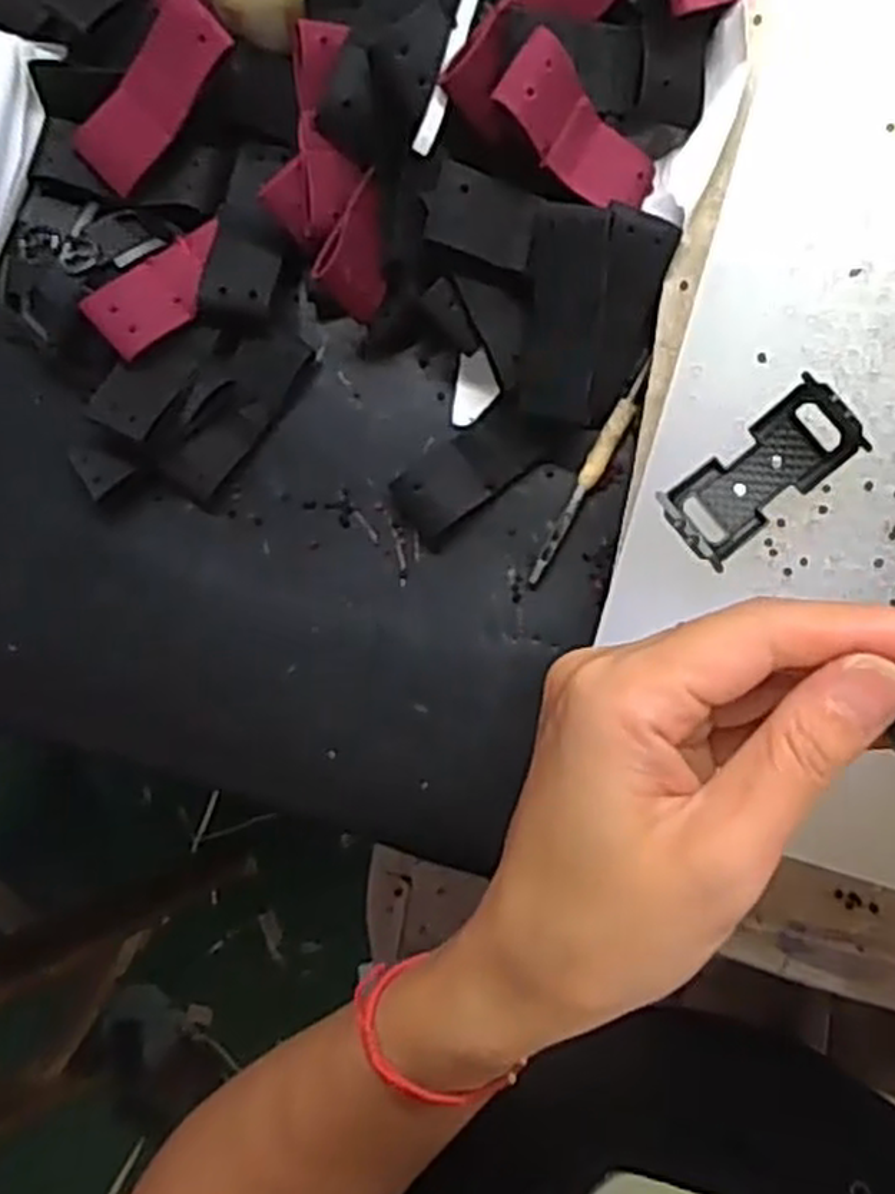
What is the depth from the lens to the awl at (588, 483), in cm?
35.0
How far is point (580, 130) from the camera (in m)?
0.310
